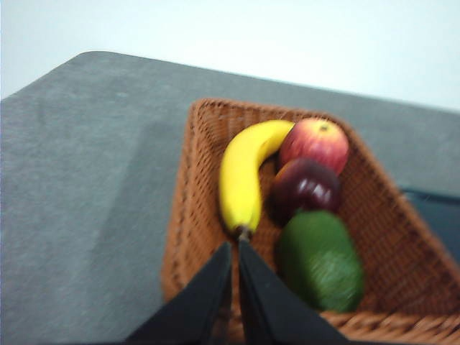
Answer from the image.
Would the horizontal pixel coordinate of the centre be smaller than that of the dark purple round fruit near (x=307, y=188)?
Yes
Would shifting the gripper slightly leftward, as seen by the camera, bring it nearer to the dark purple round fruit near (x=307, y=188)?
No
